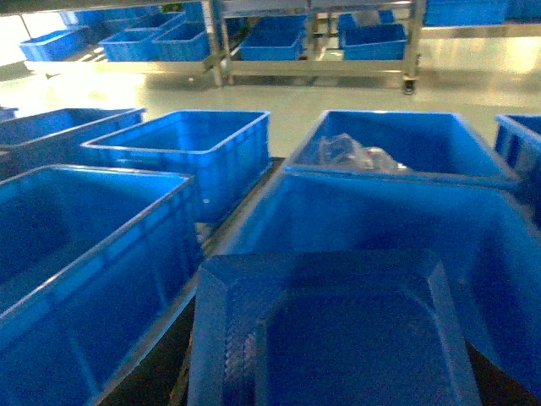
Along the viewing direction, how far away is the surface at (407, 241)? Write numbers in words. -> twenty-one inches
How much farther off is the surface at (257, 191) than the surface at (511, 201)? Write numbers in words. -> eighteen inches
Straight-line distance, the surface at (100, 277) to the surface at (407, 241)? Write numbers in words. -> seventeen inches
